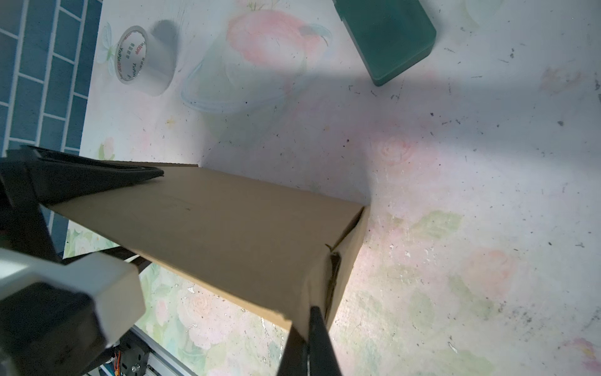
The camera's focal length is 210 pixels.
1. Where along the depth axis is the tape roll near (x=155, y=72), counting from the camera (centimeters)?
The depth is 36.4 cm.
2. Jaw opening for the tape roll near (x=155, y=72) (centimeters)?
Approximately 10.3 cm.
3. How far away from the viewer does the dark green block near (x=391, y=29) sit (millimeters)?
Roughly 233 mm from the viewpoint.
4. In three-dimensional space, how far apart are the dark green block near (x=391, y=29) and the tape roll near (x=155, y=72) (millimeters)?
378 mm
